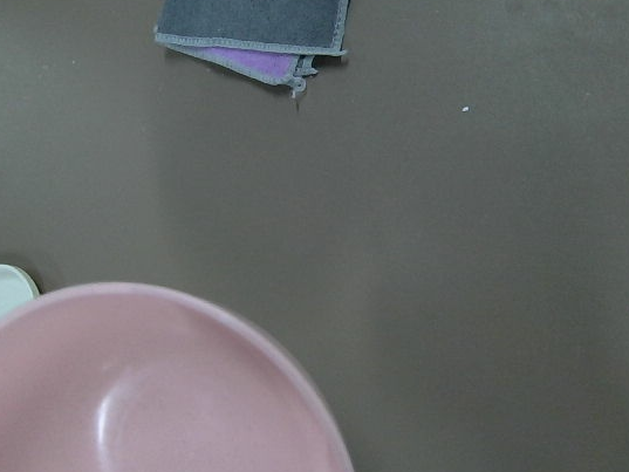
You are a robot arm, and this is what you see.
- depth from camera for point (506, 34)
Options: 51.0 cm | 29.8 cm
- 29.8 cm
- I'm trying to figure out if point (445, 148) or point (79, 156) is closer to the camera. Which?
Options: point (79, 156) | point (445, 148)
- point (445, 148)
- i need the depth for point (111, 237)
Options: 39.3 cm | 118.5 cm | 56.8 cm | 82.0 cm
- 39.3 cm
- depth of point (329, 323)
Options: 13.5 cm | 8.6 cm | 21.3 cm | 33.5 cm
- 33.5 cm
